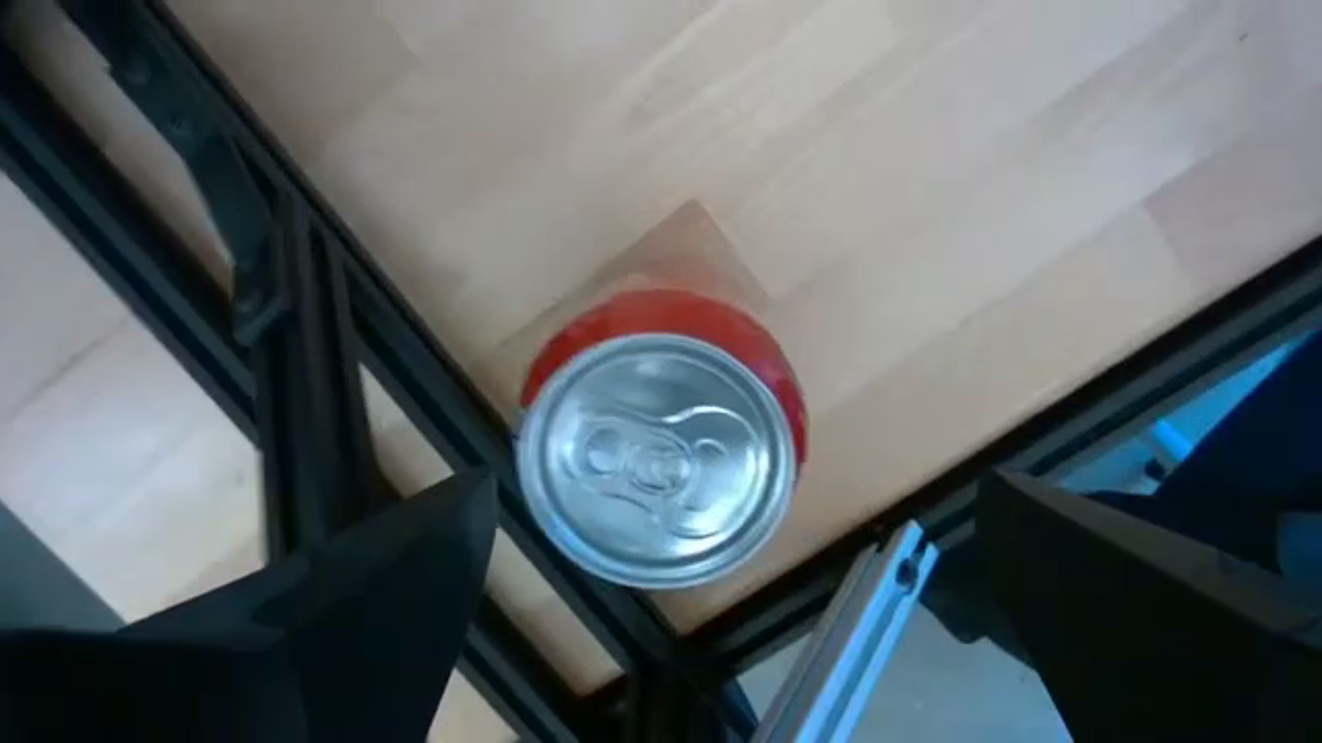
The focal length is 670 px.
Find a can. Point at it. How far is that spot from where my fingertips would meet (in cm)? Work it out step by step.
Where the fingertips would meet: pixel (729, 496), depth ≈ 11.0 cm
Can: pixel (664, 430), depth ≈ 13.2 cm
Forward = object depth - fingertip depth = 13.2 - 11.0 = 2.2 cm
Right of the fingertips ≈ -1.1 cm
Down from the fingertips ≈ -0.9 cm
Total distance = √(forward² + right² + down²) = √(2.2² + (-1.1)² + (-0.9)²) = 2.6 cm
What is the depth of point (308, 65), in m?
0.231
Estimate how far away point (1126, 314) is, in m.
0.241
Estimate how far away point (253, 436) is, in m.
0.255
